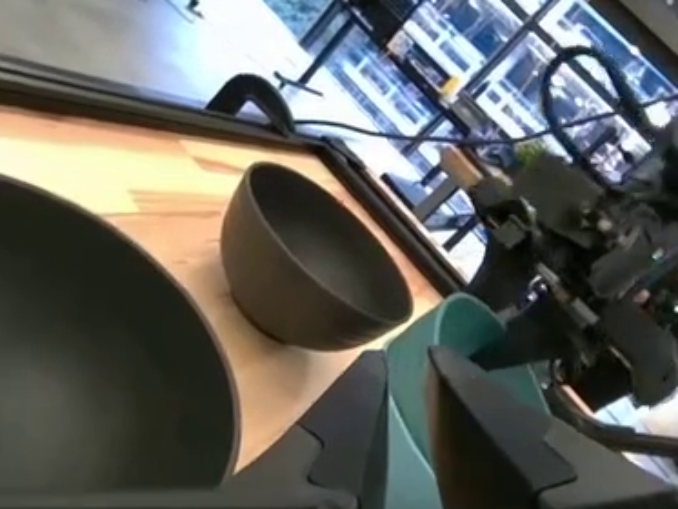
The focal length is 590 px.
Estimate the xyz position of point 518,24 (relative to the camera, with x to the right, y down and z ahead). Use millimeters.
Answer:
(1127, -1438, 3691)

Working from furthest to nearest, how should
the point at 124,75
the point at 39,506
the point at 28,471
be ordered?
the point at 124,75, the point at 28,471, the point at 39,506

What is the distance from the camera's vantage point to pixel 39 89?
398 mm

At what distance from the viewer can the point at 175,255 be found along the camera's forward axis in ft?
1.319

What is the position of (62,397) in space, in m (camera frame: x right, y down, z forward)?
(-0.112, 0.058, 0.239)

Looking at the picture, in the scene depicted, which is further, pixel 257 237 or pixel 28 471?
pixel 257 237

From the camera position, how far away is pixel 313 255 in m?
0.469

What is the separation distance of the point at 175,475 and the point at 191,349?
1.96 inches

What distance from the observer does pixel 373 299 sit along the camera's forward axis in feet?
1.514

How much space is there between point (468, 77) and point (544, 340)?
3.701 meters

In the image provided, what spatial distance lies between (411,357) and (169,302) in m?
0.146

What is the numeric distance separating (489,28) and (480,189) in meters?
3.685

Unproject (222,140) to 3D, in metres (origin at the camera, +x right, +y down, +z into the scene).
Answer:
(-0.119, -0.116, 0.607)

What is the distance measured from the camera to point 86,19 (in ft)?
9.142

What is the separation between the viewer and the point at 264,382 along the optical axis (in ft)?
1.217

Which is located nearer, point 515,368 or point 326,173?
point 515,368

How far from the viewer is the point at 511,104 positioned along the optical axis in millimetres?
3742

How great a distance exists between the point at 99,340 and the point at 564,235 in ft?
0.853

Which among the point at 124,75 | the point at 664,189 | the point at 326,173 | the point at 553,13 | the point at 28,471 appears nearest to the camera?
the point at 28,471

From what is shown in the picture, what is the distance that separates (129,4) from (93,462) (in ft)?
11.870

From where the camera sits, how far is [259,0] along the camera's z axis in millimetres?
4210

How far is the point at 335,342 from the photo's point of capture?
37.7 centimetres
